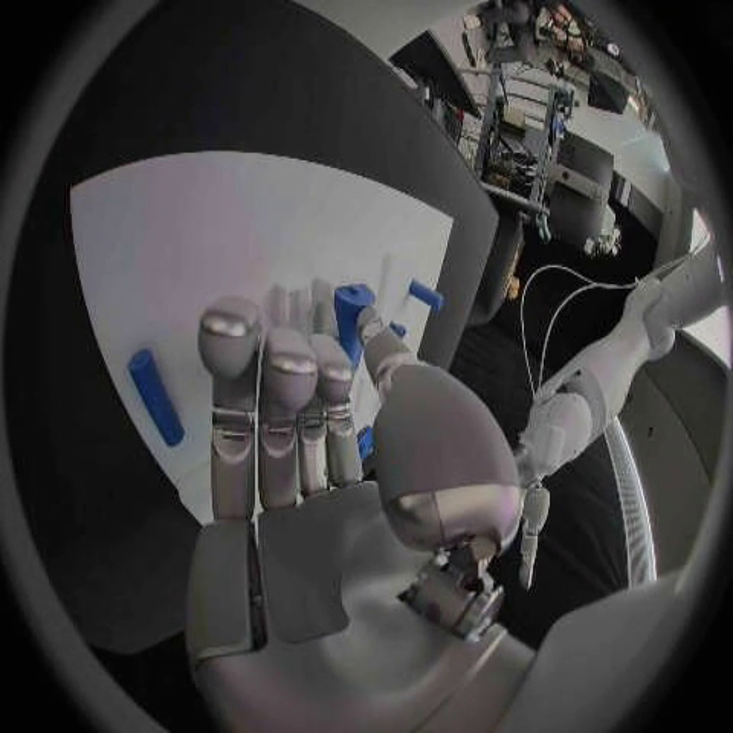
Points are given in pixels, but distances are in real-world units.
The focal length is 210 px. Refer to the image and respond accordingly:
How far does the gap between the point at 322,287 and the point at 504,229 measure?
4.484 ft

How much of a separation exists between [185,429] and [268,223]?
12.7 cm

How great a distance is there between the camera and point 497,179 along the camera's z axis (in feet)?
2.712

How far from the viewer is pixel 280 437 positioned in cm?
8.5

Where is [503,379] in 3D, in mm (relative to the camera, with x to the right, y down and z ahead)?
(1340, 104, 1648)

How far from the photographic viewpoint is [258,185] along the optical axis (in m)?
0.089

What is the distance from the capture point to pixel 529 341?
2.169m

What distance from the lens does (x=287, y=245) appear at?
0.119m

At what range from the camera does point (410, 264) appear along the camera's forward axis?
8.95 inches

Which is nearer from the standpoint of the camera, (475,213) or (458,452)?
(458,452)

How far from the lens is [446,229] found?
26.2 cm

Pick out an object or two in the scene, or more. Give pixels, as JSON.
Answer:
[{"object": "blue peg", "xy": [355, 319]}]

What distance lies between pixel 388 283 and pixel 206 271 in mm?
169

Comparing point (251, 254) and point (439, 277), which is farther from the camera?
point (439, 277)

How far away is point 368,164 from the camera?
0.133m

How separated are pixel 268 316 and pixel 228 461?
0.085m

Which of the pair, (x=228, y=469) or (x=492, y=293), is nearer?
(x=228, y=469)

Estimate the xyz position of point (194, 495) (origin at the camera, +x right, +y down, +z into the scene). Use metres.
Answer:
(-0.149, 0.094, 0.134)
